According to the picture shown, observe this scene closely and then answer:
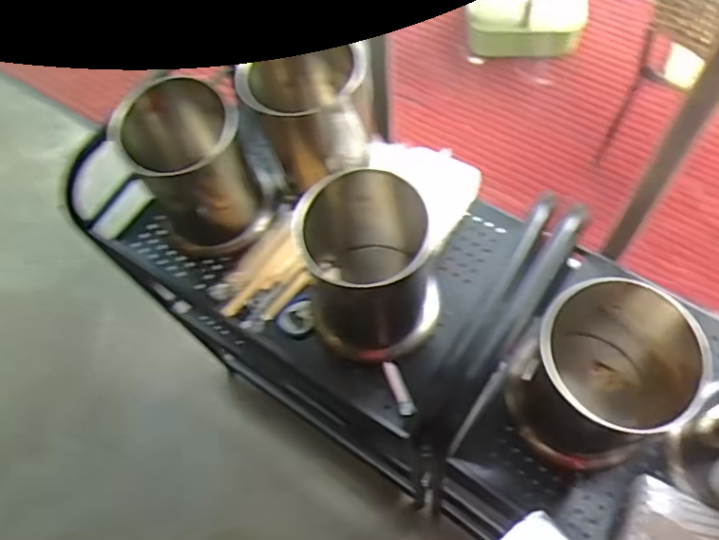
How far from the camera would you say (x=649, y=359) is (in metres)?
0.637

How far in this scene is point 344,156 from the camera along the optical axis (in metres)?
0.745

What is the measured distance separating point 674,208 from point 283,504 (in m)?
1.053

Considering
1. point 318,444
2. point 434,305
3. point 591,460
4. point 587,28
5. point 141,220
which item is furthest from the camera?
point 587,28

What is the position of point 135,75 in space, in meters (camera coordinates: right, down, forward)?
(-0.763, -0.661, 2.099)

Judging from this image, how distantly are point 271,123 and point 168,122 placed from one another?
11.9cm

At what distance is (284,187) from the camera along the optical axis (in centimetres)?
82.8

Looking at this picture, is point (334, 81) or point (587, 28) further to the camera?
point (587, 28)

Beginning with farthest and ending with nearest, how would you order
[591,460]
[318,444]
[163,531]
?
[318,444] > [163,531] > [591,460]

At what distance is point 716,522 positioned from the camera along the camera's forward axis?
0.544 meters

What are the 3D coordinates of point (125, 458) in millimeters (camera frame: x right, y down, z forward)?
(-430, 347, 1136)

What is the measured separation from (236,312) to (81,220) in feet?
0.796

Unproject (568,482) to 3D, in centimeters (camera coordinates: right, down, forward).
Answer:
(21.5, 21.8, 62.6)

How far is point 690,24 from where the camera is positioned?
0.996 m

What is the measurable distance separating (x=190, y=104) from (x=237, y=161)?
85 mm

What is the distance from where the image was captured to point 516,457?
2.080ft

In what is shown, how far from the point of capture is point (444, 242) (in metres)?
0.745

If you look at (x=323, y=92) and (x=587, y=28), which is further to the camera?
(x=587, y=28)

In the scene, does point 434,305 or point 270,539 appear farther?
point 270,539

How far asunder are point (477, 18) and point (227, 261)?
1.163 metres

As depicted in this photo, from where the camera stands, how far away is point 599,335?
65.6 centimetres

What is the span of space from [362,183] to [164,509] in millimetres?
849

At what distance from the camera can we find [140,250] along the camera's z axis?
829mm
